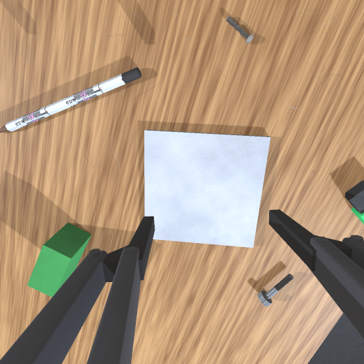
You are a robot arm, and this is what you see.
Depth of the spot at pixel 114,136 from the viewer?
222 mm
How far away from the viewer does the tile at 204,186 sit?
224 mm
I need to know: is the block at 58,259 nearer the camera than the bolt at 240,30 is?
No
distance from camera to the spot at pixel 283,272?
252 mm
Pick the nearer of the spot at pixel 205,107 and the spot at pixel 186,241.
The spot at pixel 205,107
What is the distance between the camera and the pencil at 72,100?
208 mm
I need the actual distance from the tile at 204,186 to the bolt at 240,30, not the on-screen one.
127 mm
